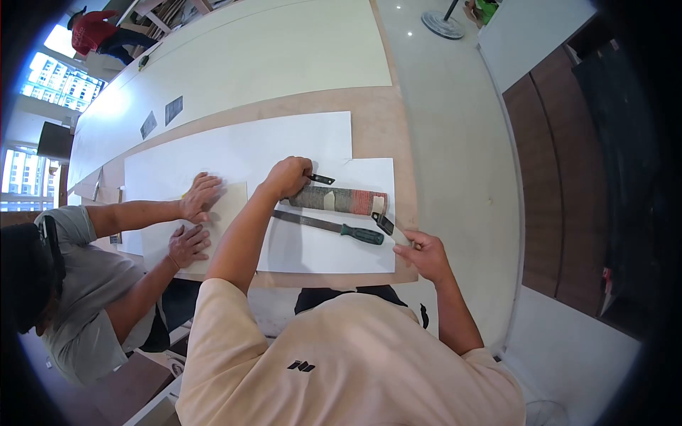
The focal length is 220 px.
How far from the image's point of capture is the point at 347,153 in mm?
533

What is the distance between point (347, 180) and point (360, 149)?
8.7cm

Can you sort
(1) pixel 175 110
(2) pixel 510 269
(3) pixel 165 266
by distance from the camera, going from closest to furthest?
1. (3) pixel 165 266
2. (1) pixel 175 110
3. (2) pixel 510 269

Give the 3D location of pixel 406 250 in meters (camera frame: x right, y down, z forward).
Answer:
(0.144, 0.070, 0.412)

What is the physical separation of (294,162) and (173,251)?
0.477m

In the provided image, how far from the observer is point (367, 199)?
0.488m

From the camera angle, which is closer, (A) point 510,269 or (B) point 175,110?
(B) point 175,110

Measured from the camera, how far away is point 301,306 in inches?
29.60

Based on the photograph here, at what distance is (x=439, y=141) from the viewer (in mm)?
1217

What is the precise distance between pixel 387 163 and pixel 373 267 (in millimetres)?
259

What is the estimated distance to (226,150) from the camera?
554 mm

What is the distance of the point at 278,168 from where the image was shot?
456mm

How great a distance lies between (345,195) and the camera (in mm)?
491

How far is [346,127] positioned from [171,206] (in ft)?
1.743

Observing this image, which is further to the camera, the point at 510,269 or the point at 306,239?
the point at 510,269

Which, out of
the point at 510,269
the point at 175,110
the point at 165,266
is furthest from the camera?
the point at 510,269

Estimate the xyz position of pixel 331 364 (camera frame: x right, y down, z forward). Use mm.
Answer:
(-2, 192, 233)

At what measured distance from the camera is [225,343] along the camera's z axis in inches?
8.20

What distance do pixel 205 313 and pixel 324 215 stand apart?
1.179 ft

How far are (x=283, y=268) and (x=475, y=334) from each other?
0.484 m

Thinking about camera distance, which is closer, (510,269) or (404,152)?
(404,152)

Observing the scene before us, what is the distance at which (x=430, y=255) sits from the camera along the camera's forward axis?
0.386 meters

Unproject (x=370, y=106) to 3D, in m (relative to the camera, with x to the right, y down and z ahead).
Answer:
(0.098, -0.288, 0.527)
